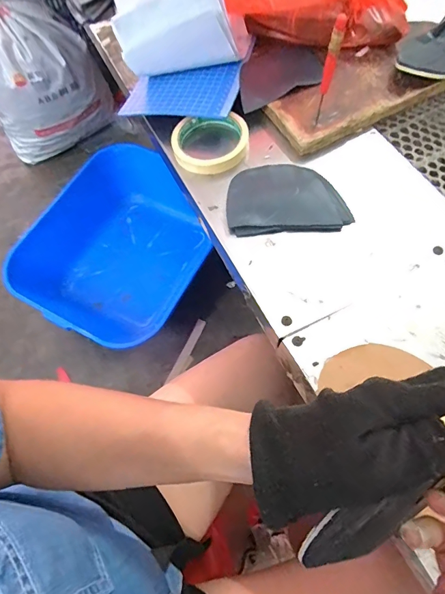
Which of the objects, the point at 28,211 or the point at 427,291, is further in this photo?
the point at 28,211

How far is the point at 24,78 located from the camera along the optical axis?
3.873 ft

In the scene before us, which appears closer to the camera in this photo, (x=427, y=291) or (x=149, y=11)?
(x=427, y=291)

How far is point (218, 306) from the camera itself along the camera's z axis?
1.143 metres

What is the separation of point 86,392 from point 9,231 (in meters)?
1.291

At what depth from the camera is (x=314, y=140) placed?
0.445m

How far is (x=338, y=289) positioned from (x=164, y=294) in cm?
89.5

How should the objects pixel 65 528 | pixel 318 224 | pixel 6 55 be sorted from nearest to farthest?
pixel 65 528, pixel 318 224, pixel 6 55

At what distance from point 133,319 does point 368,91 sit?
3.009ft

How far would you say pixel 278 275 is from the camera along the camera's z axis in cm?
39.9

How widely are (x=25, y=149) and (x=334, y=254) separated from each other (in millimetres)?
1477

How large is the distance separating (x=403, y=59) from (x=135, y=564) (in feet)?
1.918

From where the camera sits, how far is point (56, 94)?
125.2cm

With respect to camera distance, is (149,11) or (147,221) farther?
(147,221)

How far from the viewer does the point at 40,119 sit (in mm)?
1323

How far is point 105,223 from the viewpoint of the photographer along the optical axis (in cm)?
128.6

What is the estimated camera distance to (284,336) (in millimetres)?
368

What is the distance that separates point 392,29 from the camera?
1.546ft

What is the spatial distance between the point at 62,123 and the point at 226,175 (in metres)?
1.156

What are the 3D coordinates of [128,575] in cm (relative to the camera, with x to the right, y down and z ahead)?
(-6.4, 19.0, 26.3)

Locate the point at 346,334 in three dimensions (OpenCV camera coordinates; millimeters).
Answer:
(116, 36, 362)

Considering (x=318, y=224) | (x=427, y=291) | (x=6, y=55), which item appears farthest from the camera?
(x=6, y=55)

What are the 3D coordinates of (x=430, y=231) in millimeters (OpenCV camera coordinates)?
(218, -69, 404)
